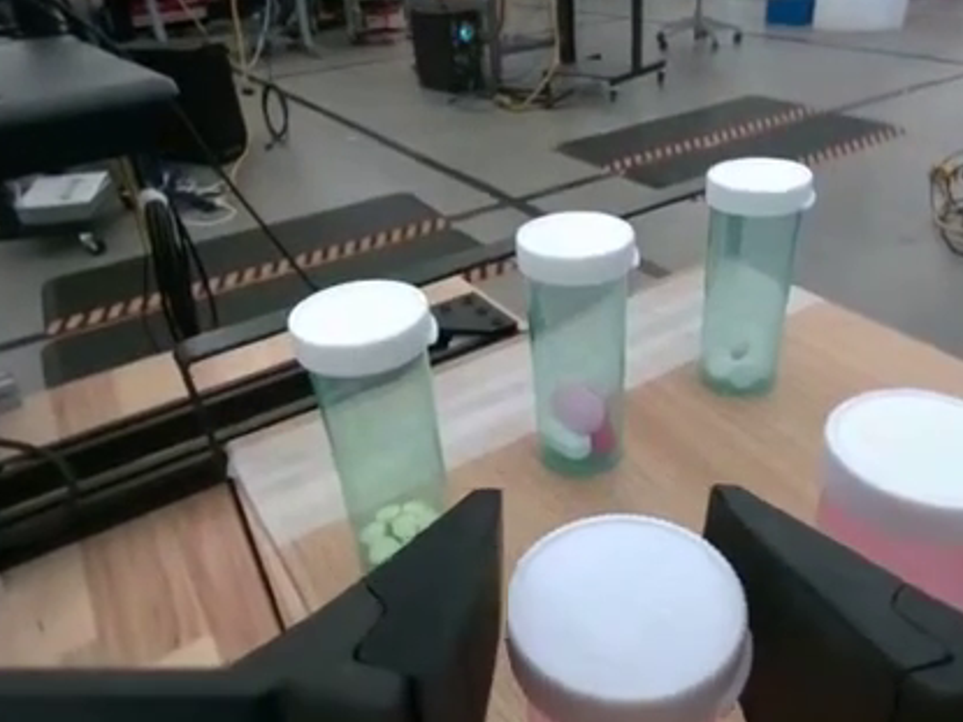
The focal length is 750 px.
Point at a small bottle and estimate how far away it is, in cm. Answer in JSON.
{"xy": [762, 189], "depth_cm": 18.7}
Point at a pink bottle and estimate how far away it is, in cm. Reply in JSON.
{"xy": [627, 611], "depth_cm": 7.9}
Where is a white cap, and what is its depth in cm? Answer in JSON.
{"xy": [931, 460], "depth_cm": 9.8}
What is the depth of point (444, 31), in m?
4.392
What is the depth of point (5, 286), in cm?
258.9
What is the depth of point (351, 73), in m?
5.019
